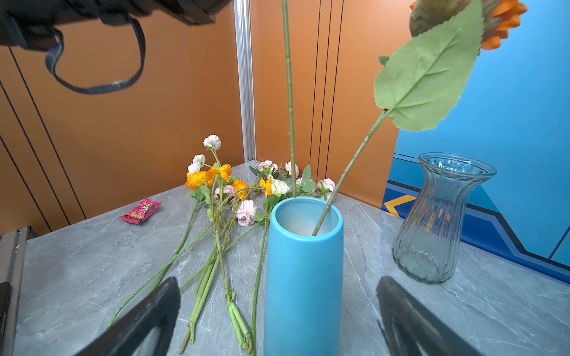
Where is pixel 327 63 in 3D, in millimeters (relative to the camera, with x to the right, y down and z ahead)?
(152, -316, 617)

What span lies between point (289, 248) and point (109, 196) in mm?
711

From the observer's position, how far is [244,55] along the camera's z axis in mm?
819

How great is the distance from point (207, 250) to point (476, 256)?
59.1cm

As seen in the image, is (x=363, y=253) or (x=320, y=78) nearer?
(x=363, y=253)

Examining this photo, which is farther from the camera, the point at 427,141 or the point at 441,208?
the point at 427,141

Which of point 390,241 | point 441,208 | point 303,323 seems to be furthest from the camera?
point 390,241

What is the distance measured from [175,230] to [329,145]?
1.722 ft

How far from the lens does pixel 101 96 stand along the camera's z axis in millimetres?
558

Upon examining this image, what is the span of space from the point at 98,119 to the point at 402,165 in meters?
0.862

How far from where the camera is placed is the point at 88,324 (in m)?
0.313

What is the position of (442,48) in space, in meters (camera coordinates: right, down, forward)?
(0.135, -0.095, 0.163)

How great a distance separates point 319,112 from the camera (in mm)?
685

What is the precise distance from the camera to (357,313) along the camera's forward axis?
32.8cm

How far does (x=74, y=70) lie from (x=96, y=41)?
9.1cm

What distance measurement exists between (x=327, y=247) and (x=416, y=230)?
29.8 centimetres

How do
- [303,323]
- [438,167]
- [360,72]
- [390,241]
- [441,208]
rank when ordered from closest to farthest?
1. [303,323]
2. [438,167]
3. [441,208]
4. [390,241]
5. [360,72]

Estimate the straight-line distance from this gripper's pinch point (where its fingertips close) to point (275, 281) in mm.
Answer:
111

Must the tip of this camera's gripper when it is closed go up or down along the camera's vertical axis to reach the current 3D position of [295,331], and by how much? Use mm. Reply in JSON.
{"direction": "down", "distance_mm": 98}

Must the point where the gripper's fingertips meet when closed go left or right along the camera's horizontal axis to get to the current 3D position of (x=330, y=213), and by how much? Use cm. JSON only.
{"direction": "right", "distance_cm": 5.7}

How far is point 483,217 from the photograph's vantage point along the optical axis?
0.464 meters

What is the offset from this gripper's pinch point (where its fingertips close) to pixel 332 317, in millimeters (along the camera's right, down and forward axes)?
(56, 88, 108)

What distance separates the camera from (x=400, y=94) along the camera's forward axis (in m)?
0.190

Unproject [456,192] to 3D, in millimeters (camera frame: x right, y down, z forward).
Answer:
(278, 29, 310)

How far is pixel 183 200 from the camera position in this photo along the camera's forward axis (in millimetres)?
636

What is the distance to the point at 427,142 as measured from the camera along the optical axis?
1.641ft

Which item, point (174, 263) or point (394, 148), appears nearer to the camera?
point (174, 263)
